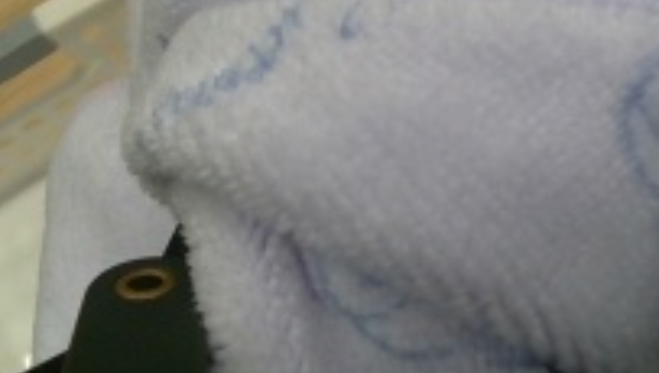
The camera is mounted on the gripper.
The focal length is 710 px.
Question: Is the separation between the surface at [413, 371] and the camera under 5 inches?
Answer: Yes

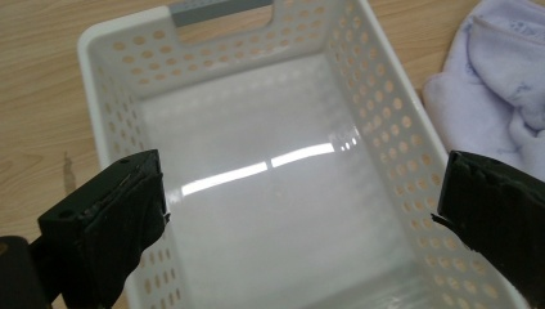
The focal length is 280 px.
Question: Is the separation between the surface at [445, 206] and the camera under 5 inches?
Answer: Yes

